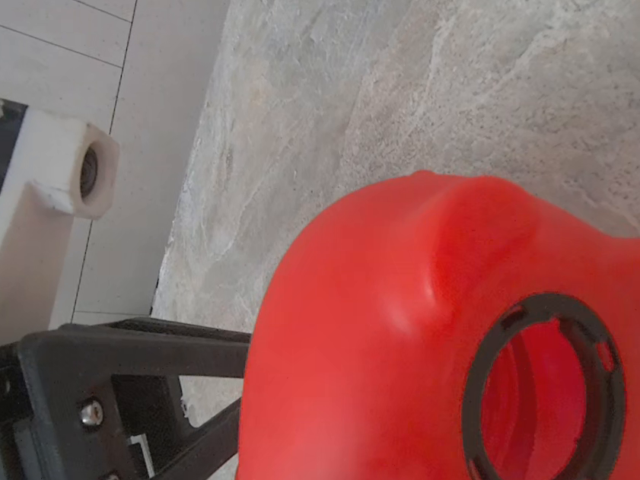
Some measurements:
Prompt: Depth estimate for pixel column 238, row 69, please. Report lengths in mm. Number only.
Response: 409

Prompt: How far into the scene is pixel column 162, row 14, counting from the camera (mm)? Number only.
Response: 515

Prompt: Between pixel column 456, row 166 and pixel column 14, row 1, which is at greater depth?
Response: pixel column 14, row 1

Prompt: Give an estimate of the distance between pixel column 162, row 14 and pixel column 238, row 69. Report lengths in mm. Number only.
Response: 154

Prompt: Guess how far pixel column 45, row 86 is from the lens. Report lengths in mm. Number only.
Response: 502

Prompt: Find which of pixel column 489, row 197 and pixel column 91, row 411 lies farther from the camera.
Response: pixel column 91, row 411

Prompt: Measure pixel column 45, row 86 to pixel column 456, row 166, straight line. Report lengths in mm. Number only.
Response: 425

